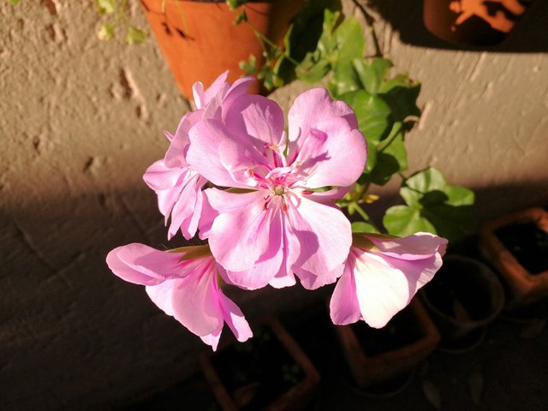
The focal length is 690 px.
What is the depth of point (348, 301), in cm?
21.0
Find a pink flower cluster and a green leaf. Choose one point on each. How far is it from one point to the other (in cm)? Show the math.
Pink flower cluster: pixel (269, 214), depth ≈ 19.9 cm
Green leaf: pixel (433, 205), depth ≈ 31.3 cm
Gap across the image ≈ 7.4 cm
Depth gap = 31.3 − 19.9 = 11.4 cm
Total distance = √(gap across the image² + depth gap²) = √(7.4² + 11.4²) = 13.6 cm
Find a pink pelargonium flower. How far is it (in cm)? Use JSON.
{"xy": [279, 187], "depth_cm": 20.3}
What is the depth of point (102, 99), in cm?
29.3
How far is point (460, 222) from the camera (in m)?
0.306
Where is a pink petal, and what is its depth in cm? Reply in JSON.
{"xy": [318, 241], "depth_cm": 19.4}
